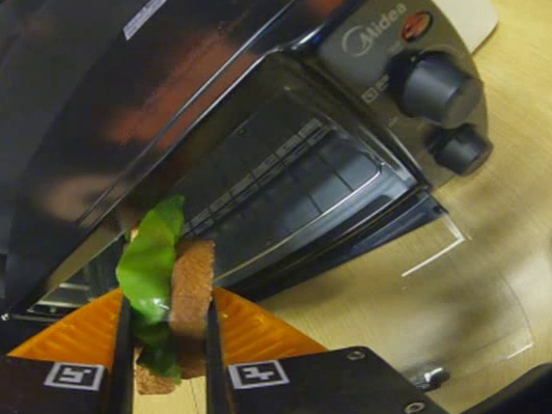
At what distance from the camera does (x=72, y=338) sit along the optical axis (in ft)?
0.282

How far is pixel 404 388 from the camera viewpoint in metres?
0.069

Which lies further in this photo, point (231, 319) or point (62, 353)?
point (231, 319)

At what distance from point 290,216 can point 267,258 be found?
0.132ft

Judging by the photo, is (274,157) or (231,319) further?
(274,157)

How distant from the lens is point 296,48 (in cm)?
9.0

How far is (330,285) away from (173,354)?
153 millimetres

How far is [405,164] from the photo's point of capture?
0.542 ft

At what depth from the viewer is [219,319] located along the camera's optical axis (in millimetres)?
112

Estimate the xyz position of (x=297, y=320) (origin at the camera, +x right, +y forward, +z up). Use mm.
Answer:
(22, 256, -101)

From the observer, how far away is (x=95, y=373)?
0.067 metres

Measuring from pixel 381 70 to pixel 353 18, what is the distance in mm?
25

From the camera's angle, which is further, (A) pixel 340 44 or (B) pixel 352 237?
(B) pixel 352 237

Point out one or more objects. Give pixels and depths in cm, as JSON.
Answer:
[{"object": "sandwich", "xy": [181, 286], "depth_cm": 11.9}, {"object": "rack", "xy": [294, 172], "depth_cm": 24.9}, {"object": "open toaster oven", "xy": [283, 131], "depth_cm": 25.7}]

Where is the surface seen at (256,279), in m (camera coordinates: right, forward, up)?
(-0.012, 0.259, -0.064)

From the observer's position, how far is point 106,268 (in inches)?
12.03

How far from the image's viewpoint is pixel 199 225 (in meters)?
0.296

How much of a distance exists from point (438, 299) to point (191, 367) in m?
0.162
